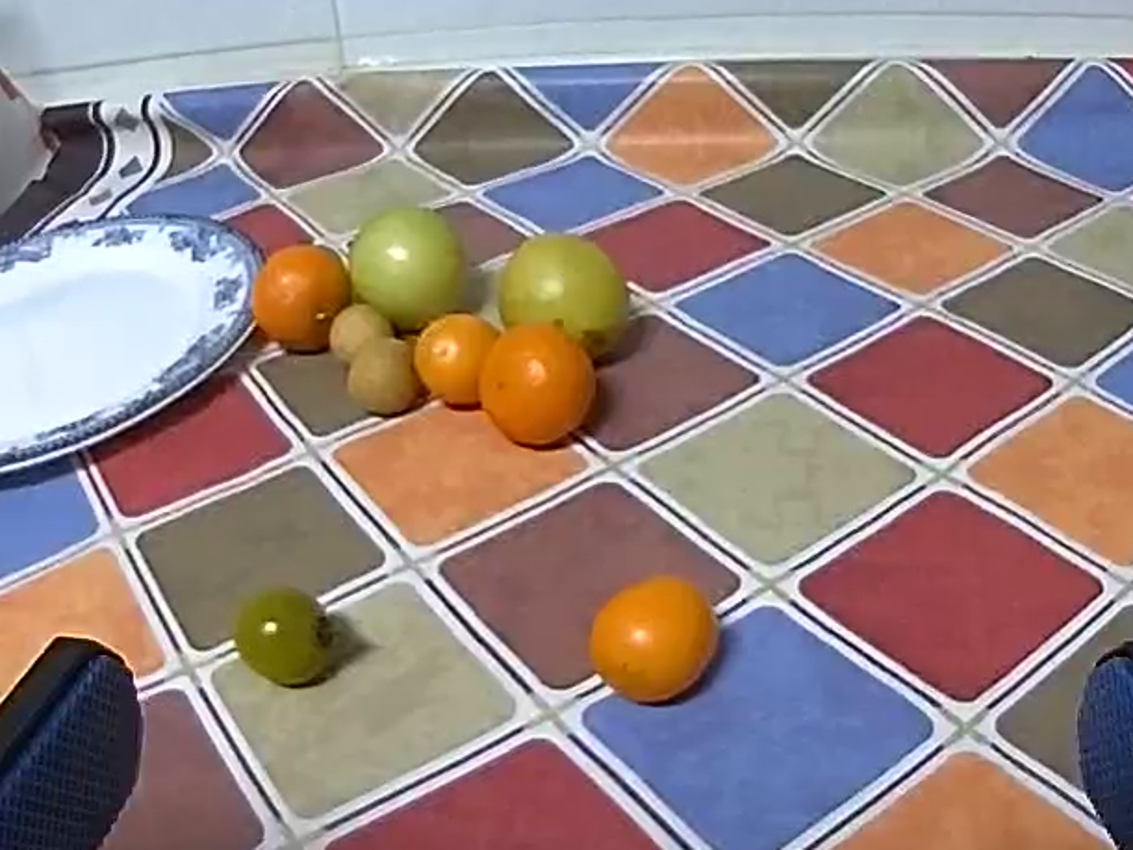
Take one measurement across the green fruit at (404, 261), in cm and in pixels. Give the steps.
True span ≈ 5.0 cm
Endpoints: (360, 228), (457, 302)
Span in pixels = √((457 - 360)² + (302 - 228)²) = 122 px
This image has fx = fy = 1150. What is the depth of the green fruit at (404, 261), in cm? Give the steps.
Distance = focal length · true span / span in pixels = 1150 · 5.0 / 122 = 47.1 cm
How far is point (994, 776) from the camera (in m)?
0.26
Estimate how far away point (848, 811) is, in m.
0.26
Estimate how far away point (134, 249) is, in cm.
55.0
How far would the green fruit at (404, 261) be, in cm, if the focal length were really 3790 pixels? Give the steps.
Distance = focal length · true span / span in pixels = 3790 · 5.0 / 122 = 155.3 cm
